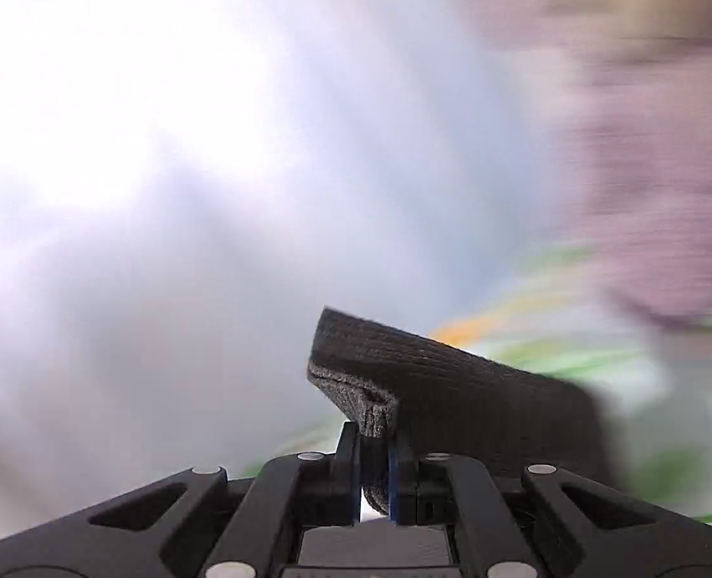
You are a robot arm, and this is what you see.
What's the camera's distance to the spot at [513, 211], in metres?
Approximately 0.474 metres
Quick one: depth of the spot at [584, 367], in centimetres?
Approximately 27.6 centimetres
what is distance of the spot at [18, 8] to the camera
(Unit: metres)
Approximately 0.304 metres
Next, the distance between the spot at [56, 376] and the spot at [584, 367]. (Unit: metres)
Approximately 0.459 metres
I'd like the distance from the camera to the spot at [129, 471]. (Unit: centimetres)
Approximately 44.4 centimetres
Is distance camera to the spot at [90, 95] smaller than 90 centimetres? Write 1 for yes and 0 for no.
1
